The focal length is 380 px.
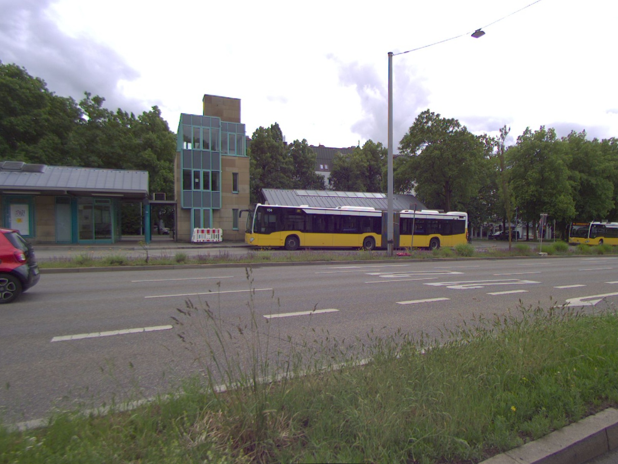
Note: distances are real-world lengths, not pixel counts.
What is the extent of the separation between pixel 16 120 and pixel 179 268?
34.1 meters

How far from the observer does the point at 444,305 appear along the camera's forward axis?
7.51 meters

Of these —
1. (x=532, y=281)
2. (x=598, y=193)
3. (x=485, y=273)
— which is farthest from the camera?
(x=598, y=193)

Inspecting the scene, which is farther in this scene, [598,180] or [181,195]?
[598,180]

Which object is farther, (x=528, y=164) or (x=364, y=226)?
(x=528, y=164)

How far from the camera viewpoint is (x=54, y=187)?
22.3 m

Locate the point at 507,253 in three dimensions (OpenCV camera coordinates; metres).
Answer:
(12.99, 1.32, 24.04)

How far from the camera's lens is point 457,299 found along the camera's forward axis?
8118mm

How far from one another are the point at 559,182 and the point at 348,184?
2836 centimetres

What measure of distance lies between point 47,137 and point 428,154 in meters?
37.1

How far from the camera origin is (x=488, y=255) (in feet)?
75.6

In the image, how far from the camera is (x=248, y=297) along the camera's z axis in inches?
333

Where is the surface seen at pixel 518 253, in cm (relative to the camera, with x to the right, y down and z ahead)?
(1395, 138, 2432)

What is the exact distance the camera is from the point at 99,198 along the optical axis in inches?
1167

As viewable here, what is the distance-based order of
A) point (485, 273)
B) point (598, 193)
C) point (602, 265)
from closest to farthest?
1. point (485, 273)
2. point (602, 265)
3. point (598, 193)

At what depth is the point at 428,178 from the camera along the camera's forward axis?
40184 mm

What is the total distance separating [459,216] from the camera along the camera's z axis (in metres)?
30.8

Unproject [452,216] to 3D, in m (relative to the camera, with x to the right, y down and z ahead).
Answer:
(11.66, -1.22, 30.27)

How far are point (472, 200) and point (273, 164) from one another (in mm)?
29858

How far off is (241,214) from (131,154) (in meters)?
21.1

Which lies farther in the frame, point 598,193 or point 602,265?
point 598,193

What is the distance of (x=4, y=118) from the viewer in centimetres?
3715

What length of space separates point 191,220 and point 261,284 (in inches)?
723
